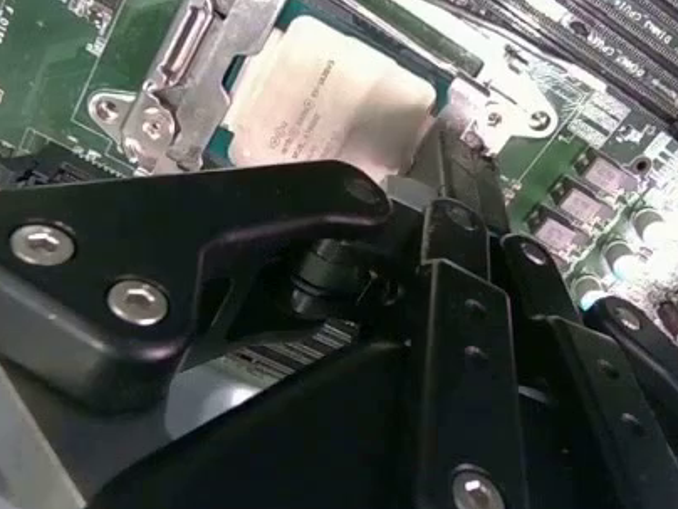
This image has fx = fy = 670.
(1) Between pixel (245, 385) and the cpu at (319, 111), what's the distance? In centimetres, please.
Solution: 10 centimetres.
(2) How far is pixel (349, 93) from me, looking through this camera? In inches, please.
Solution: 6 inches.
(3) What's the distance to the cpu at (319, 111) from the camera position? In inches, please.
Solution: 6 inches.
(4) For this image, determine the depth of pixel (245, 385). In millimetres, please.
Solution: 217 millimetres.
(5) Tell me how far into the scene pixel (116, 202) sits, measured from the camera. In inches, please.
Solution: 3 inches.
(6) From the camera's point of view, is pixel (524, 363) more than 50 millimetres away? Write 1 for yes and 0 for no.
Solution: 1
